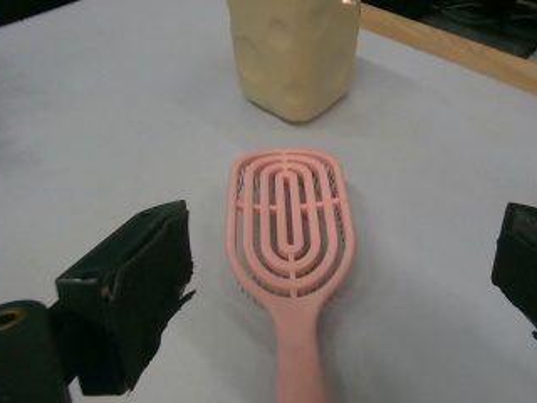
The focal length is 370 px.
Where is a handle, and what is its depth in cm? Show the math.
Location: (299, 378)
Opposite edges: (278, 359), (320, 358)
Apparent size = sqrt((320 - 278)^2 + (359 - 358)^2) = 42 px
Physical size: about 2.0 cm
Depth = focal length * physical size / apparent size = 370 * 2.0 / 42 = 17.6 cm
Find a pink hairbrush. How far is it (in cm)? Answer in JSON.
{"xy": [289, 220], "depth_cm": 21.9}
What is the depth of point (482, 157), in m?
0.288
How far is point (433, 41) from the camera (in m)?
0.434
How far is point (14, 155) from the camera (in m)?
0.294
